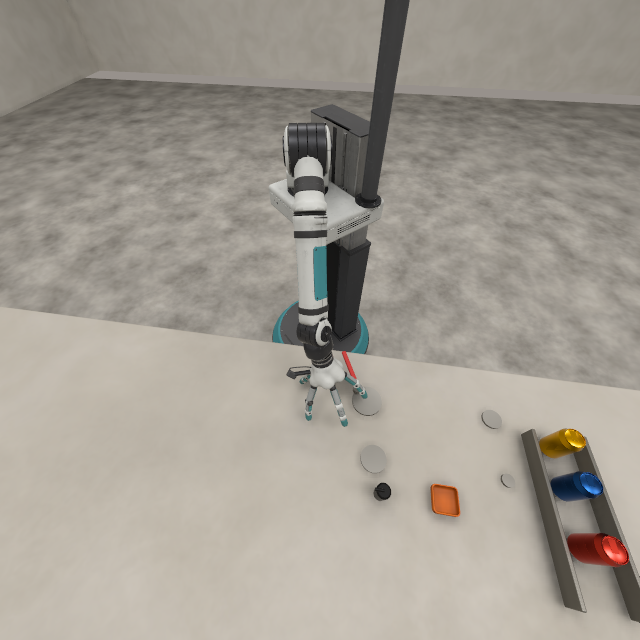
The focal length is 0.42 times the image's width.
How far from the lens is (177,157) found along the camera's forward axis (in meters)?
3.677

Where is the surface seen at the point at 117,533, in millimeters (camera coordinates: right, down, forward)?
(-486, 512, 691)

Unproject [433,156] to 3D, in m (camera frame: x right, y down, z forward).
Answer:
(1.454, -2.094, 3.692)

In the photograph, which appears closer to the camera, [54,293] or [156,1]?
[54,293]

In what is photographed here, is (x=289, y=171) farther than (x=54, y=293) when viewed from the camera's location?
No

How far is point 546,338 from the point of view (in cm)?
203.4

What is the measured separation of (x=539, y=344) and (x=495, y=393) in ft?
4.843

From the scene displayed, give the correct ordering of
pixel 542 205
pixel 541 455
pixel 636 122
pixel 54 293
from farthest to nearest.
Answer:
1. pixel 636 122
2. pixel 542 205
3. pixel 54 293
4. pixel 541 455

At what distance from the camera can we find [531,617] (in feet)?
1.989

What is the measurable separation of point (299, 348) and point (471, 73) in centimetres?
675.1

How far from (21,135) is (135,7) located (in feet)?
10.791

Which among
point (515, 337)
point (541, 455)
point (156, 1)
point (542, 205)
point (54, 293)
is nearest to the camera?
point (541, 455)

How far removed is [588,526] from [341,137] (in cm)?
125.0

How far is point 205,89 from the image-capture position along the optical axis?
5.276 m

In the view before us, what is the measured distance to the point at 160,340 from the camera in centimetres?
101.9

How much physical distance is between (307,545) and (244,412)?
371mm

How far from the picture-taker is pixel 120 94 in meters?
5.114

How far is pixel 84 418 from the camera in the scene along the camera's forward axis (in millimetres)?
855

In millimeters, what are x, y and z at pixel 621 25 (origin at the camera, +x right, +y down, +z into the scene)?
(4676, -4568, 4470)

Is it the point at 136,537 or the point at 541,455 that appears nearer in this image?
the point at 136,537

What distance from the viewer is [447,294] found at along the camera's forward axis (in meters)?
2.282

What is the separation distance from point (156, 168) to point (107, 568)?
13.204 ft

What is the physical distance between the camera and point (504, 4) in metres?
4.480
